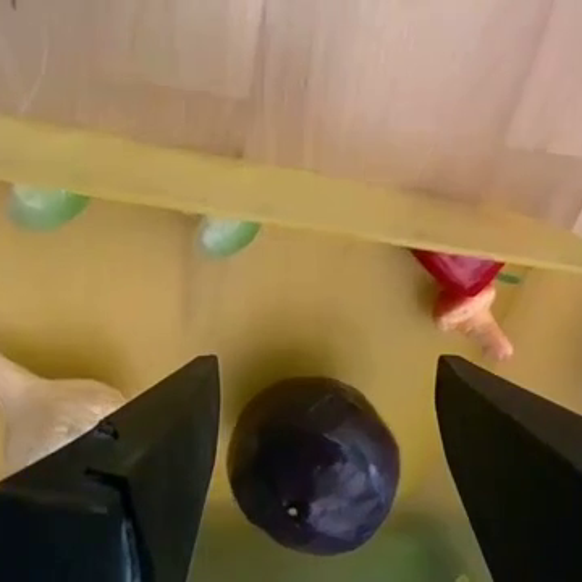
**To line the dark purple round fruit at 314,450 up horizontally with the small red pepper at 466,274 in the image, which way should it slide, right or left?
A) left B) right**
B

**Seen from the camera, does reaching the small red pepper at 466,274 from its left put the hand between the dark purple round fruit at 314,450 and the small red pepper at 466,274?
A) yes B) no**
A

